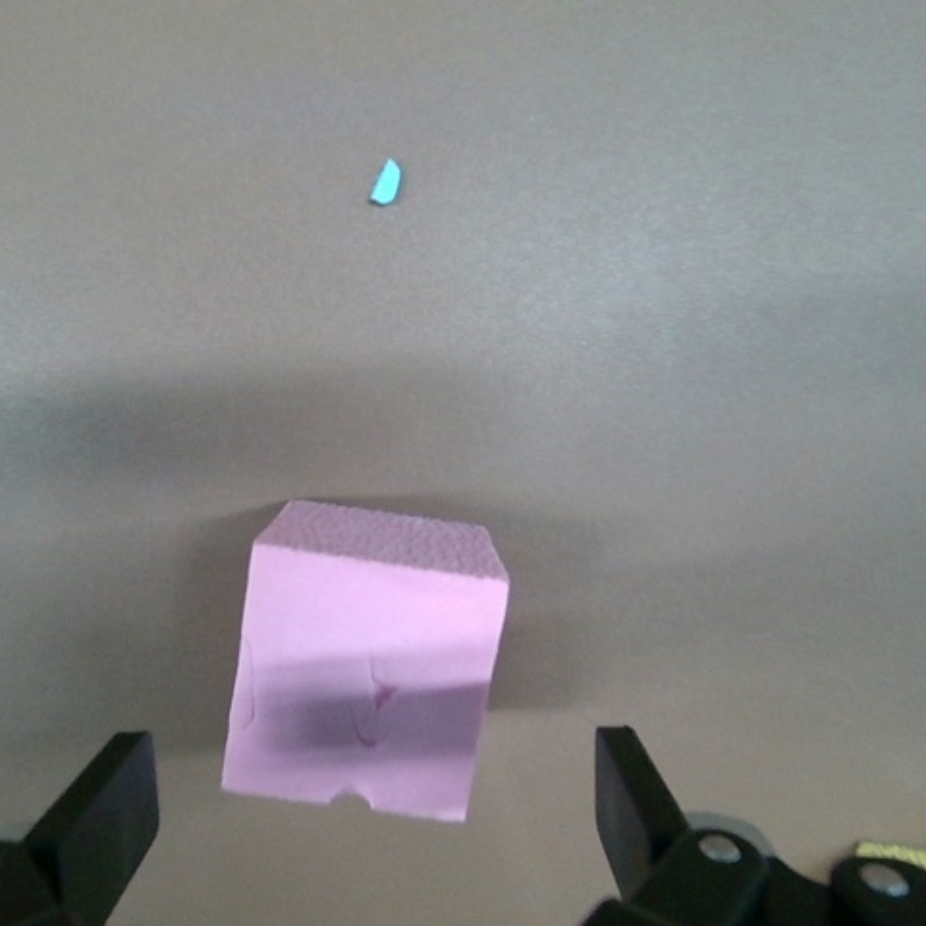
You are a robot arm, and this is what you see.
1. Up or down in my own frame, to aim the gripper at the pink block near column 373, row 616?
Up.
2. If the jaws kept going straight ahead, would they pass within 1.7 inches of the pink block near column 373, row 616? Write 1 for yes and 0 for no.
1
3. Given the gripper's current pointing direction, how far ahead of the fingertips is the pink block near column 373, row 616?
About 0.6 inches.
